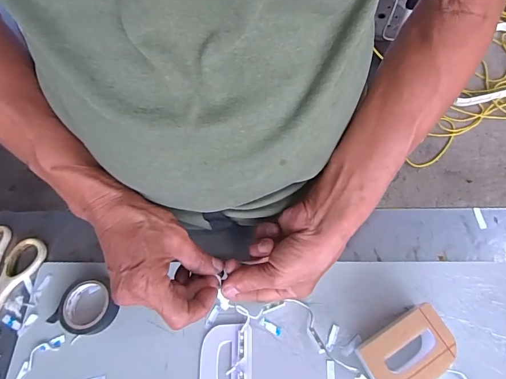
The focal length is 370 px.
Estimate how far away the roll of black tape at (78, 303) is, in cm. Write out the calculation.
Endpoints: (47, 319), (114, 319)
Actual span: about 7.2 cm
Apparent span = 114 - 47 = 67 px
Distance from the camera = focal length * actual span / apparent span = 370 * 7.2 / 67 = 39.8 cm
